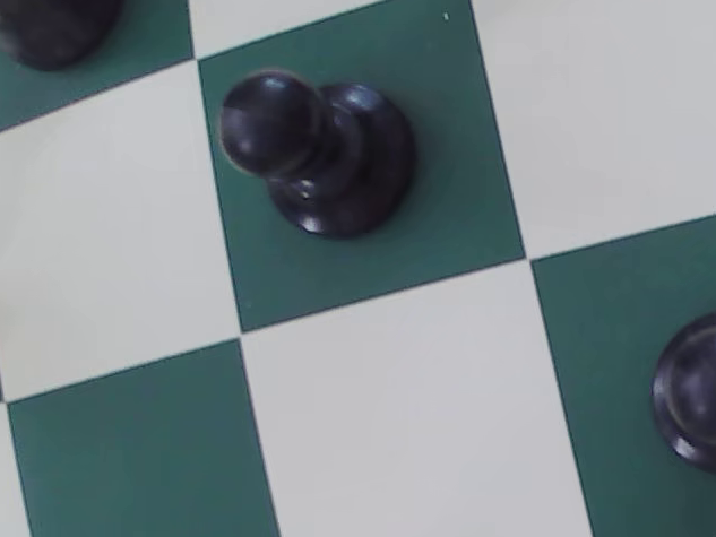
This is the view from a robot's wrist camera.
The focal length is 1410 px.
how far apart point x=307, y=242 and point x=140, y=61
(in millimeters) -> 36
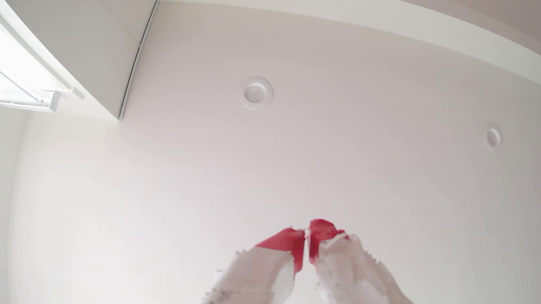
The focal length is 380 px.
how far apart point x=247, y=154 and point x=118, y=152
(in millimeters) -> 419
